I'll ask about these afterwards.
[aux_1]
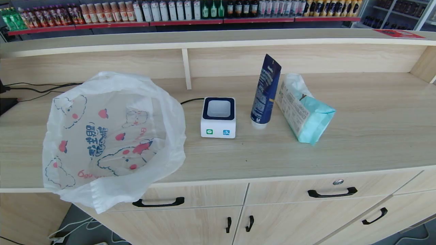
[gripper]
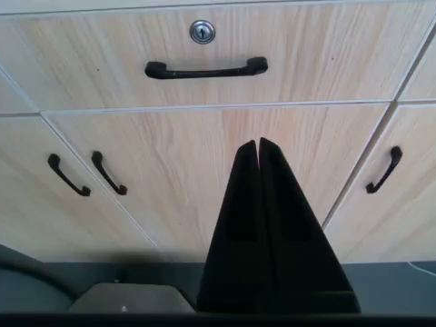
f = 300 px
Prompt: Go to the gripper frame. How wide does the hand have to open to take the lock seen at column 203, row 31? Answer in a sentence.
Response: It measures about 2.5 centimeters.

